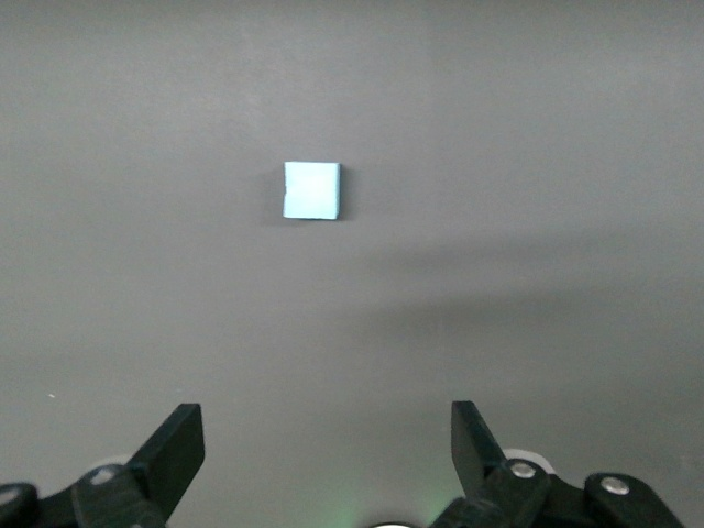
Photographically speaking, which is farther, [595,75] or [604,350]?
[604,350]

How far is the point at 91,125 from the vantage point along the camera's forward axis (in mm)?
515

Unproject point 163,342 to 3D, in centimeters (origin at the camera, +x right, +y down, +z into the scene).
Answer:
(-26.6, 10.2, 58.8)

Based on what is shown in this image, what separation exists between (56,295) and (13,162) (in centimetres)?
17.6

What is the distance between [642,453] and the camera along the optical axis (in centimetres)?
62.6

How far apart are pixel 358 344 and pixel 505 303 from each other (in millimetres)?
206

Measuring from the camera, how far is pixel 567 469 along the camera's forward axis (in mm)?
634

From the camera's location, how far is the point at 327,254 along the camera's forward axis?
1.817 ft

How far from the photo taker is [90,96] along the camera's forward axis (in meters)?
0.506

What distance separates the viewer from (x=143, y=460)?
4.54 inches

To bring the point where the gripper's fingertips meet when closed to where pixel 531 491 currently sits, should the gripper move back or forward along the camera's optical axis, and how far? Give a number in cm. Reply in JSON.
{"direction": "back", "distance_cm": 6.7}

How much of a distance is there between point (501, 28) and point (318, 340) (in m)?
0.444

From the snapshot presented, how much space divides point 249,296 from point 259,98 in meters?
0.250

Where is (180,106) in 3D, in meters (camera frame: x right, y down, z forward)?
(-0.209, -0.195, 0.509)

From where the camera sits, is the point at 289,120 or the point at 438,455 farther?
the point at 438,455

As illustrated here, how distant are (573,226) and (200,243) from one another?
47.9cm

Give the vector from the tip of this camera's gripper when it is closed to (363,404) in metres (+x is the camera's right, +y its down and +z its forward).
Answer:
(0.022, 0.131, 0.445)

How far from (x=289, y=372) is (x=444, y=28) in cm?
47.7

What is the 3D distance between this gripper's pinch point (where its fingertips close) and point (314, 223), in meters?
0.400

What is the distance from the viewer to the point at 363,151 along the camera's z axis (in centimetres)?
52.1

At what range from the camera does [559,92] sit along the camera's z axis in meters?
0.501

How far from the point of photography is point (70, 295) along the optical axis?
570mm

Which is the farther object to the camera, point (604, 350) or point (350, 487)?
point (350, 487)

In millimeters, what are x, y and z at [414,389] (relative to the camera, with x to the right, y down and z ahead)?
(83, 171, 602)

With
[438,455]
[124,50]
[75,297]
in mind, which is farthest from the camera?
[438,455]

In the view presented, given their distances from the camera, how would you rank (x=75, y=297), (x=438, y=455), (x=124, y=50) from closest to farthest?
(x=124, y=50) → (x=75, y=297) → (x=438, y=455)

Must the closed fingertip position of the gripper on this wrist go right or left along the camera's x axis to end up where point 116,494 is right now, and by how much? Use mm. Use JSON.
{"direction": "left", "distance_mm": 45}
